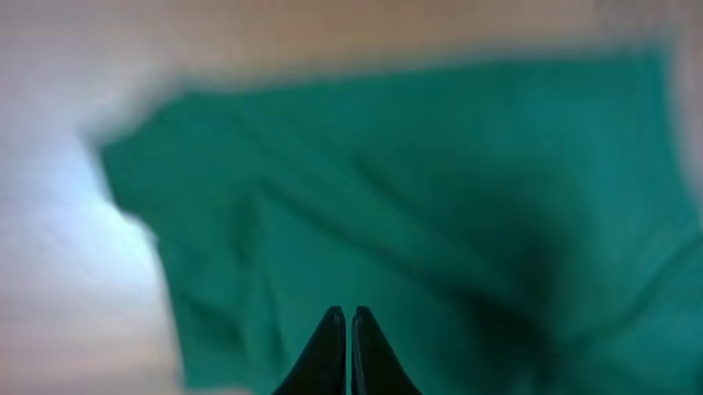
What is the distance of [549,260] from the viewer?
12.75 inches

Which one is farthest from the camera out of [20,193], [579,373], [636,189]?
[636,189]

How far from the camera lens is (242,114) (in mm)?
298

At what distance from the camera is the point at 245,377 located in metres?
0.279

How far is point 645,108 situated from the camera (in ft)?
1.157

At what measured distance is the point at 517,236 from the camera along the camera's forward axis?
322 mm

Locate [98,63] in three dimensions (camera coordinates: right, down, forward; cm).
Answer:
(-20.6, -11.0, 28.5)

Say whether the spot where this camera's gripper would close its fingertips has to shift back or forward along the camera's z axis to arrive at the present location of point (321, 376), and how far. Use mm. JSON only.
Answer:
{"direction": "back", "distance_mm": 35}

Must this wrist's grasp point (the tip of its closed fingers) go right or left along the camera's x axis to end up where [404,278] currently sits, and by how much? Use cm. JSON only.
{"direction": "right", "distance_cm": 4.5}

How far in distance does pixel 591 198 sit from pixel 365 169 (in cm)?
21.9

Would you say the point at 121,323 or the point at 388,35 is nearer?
the point at 121,323

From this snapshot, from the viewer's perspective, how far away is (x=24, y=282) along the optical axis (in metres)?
0.264

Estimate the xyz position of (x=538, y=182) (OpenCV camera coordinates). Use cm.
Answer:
(17.3, -1.5, 32.9)

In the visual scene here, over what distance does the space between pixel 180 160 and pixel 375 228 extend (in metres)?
0.169

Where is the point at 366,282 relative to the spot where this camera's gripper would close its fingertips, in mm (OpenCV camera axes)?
(12, 37, 204)

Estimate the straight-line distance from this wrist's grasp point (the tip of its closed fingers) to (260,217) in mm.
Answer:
211

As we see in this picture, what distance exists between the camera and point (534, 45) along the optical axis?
1.121 feet

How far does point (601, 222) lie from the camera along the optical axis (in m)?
0.335

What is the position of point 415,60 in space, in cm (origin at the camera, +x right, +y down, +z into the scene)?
(5.7, -12.5, 32.3)

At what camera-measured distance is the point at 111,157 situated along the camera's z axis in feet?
0.920

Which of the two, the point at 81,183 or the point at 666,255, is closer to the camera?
the point at 81,183

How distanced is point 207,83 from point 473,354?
0.323m

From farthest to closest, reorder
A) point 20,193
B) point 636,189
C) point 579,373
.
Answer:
point 636,189 → point 579,373 → point 20,193

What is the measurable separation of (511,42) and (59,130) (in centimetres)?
39.8

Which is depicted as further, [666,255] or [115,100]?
[666,255]

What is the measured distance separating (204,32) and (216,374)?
280mm
